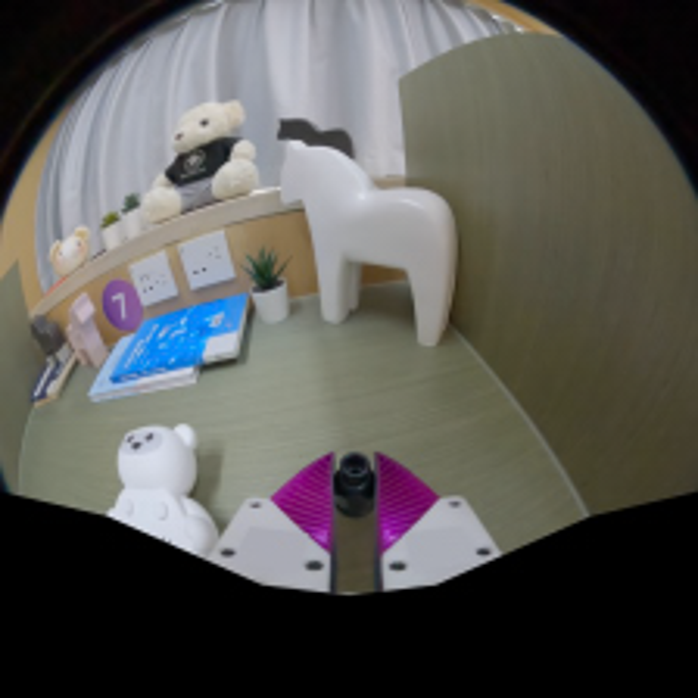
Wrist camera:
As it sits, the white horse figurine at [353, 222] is 23.4 centimetres tall.
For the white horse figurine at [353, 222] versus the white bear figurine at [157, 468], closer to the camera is the white bear figurine.
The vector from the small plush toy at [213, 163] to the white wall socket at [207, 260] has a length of 18.6 centimetres.
